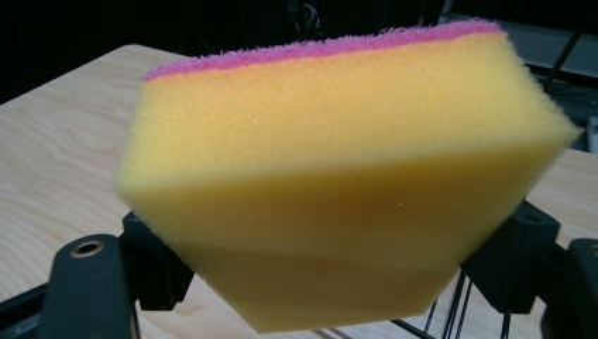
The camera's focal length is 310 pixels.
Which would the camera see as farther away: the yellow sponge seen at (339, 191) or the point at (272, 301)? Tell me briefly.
The point at (272, 301).
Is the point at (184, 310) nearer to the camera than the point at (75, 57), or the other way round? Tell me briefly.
The point at (184, 310).
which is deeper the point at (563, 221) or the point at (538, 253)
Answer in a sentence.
The point at (563, 221) sits farther back.
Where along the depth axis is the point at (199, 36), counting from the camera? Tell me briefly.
About 141 centimetres from the camera.
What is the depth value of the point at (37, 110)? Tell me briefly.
Around 45 centimetres.
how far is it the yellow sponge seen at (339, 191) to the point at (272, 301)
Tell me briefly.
roughly 5 centimetres
